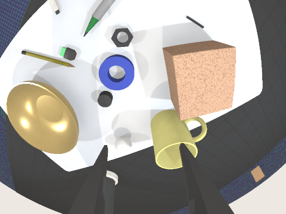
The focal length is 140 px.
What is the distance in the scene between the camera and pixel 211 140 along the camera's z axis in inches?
15.14

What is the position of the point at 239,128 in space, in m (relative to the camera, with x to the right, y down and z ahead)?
(0.302, 0.067, 0.371)

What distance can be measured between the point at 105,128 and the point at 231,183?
280.3 centimetres

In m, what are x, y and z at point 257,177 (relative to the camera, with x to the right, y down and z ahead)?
(2.012, 1.218, 1.722)

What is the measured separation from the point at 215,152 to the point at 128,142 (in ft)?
0.995

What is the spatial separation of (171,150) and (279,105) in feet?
1.392

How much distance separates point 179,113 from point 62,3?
28.8 cm

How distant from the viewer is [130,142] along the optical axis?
1.085 ft

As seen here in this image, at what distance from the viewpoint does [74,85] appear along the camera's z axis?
0.270 meters

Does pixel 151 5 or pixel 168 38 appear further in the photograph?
pixel 168 38

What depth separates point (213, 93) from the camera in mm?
214

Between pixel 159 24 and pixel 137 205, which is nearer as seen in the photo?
pixel 159 24

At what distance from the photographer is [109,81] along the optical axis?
0.828ft

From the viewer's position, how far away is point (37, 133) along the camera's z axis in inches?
11.80

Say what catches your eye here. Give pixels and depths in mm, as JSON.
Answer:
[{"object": "mug", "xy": [171, 135], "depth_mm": 248}, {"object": "plug", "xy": [68, 53], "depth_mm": 225}, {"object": "ball", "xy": [123, 144], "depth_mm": 317}, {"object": "nut", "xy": [117, 42], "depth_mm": 218}, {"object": "box", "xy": [201, 77], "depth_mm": 198}, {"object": "cap", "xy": [105, 98], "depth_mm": 272}]

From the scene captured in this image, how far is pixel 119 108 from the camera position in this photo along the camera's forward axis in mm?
306

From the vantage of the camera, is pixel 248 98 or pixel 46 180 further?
pixel 46 180

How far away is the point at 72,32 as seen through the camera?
0.702ft
